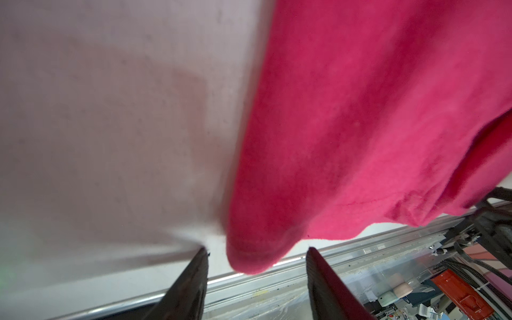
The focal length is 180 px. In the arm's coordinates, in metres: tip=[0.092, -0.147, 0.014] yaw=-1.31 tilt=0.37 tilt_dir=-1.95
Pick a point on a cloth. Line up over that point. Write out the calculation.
Cloth: pixel (431, 123)
Going straight down, the gripper lands at: (254, 261)
Error right in the image ≈ 0.078 m
Error up in the image ≈ 0.062 m
Image right, in the arm's axes = (cos(yaw), sin(yaw)) = (cos(-1.31), sin(-1.31)) = (0.258, -0.966)
Image up, in the arm's axes = (-sin(yaw), cos(yaw)) = (0.966, 0.258)
Move = error right × image right + error up × image up = 0.078 × (0.258, -0.966) + 0.062 × (0.966, 0.258) = (0.080, -0.059) m
New position = tip + move = (0.092, -0.147) + (0.080, -0.059) = (0.172, -0.206) m
Length of the move = √(0.080² + (-0.059)²) = 0.099 m
Lined up already (within 0.02 m)? 0.099 ≥ 0.02, so no
